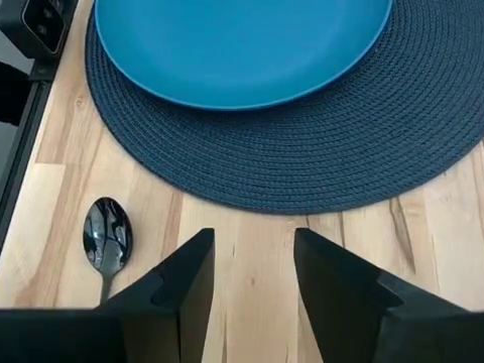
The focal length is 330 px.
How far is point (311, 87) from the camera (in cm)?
25.3
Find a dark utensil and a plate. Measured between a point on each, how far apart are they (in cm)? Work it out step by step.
Dark utensil: at (107, 240), depth ≈ 23.0 cm
Plate: at (219, 54), depth ≈ 29.2 cm
Difference across the image ≈ 17.4 cm
Depth difference = 29.2 − 23.0 = 6.2 cm
Straight-line distance = √(difference across the image² + depth difference²) = √(17.4² + 6.2²) = 18.5 cm
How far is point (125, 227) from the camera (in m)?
0.233
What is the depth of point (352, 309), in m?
0.068
